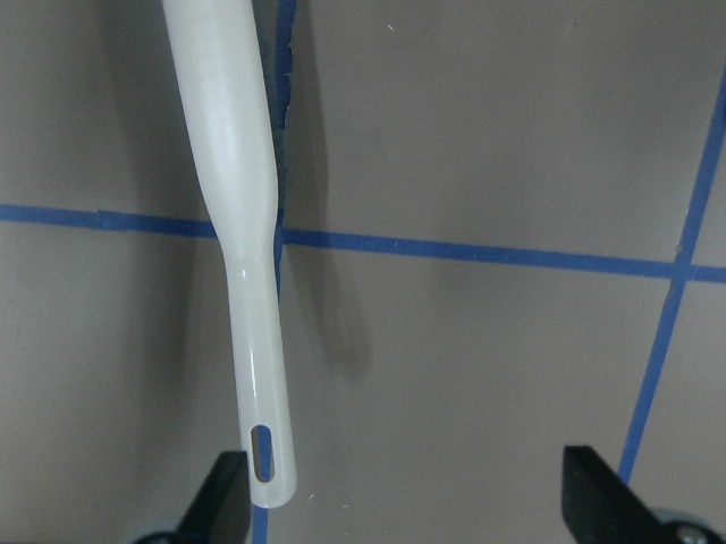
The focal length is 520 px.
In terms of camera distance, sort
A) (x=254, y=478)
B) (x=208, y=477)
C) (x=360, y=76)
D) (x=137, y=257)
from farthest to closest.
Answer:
(x=137, y=257)
(x=360, y=76)
(x=254, y=478)
(x=208, y=477)

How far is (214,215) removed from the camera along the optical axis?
0.244m

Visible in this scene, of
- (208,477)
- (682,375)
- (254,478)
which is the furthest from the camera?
(682,375)

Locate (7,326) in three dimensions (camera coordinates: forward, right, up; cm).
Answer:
(32.0, -22.2, -3.6)

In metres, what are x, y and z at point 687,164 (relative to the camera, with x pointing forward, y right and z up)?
(0.298, 0.182, 0.059)

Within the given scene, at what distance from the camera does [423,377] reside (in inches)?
13.07

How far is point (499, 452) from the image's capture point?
0.348m

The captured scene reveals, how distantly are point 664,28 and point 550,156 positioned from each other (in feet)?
0.286

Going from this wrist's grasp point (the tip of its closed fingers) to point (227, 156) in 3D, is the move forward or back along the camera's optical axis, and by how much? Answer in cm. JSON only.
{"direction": "forward", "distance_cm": 7.5}

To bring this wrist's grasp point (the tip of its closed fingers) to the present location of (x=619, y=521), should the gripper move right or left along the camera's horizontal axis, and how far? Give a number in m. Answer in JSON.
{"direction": "right", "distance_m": 0.044}

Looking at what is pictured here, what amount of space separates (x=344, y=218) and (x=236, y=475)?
193 millimetres

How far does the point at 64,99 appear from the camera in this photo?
0.285 m

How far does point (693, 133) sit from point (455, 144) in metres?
0.134

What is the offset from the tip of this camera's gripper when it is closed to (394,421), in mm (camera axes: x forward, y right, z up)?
(181, 5, -39)

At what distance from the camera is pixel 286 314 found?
32.0cm

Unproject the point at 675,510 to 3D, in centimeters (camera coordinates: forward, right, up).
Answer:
(36.2, 21.2, -16.9)

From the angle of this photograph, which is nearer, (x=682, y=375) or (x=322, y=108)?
(x=322, y=108)

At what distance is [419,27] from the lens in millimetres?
277

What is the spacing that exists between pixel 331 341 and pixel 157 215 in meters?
0.127

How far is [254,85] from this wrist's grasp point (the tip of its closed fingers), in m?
0.170

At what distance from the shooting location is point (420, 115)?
0.950 ft

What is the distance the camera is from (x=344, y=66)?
28.2 cm

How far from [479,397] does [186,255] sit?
20.2 centimetres

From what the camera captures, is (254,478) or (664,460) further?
(664,460)

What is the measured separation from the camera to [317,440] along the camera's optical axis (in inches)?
13.52

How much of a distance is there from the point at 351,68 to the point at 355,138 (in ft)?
0.121
